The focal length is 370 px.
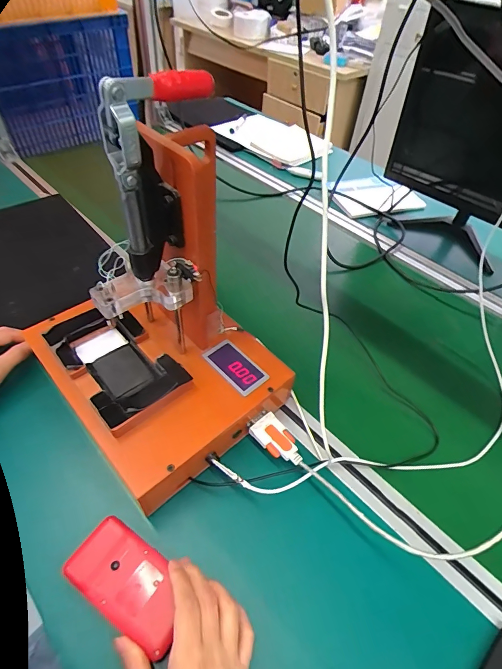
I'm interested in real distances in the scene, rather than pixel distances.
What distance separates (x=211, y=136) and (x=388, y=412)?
1.370 feet

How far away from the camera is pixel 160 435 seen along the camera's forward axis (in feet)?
1.288

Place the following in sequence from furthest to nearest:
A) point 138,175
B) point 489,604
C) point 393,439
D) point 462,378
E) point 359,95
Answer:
point 359,95
point 462,378
point 393,439
point 489,604
point 138,175

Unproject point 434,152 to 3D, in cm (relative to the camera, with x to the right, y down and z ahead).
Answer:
(55.3, -55.0, 112.1)

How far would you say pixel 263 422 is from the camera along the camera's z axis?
437 millimetres

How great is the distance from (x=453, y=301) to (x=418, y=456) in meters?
0.320

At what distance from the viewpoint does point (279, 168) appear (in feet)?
3.425

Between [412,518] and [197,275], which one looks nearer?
[197,275]

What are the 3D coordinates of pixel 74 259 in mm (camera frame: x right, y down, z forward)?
(-313, -132, 660)

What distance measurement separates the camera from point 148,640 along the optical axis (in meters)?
0.318

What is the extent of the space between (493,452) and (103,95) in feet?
1.889

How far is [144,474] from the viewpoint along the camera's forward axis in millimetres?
362

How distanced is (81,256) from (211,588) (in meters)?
0.557

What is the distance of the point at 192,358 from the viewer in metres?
0.463

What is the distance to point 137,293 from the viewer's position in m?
0.385

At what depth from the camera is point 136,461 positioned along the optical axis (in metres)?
0.371

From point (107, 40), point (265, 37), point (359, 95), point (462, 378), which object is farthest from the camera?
point (265, 37)

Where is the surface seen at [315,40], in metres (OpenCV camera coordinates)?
(0.341, -1.548, 1.958)

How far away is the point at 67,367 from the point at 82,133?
180.6 centimetres

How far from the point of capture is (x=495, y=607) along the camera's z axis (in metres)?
0.361

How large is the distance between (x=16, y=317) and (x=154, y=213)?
402 millimetres

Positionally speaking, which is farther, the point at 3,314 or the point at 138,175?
the point at 3,314

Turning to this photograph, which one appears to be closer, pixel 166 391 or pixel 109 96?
pixel 109 96
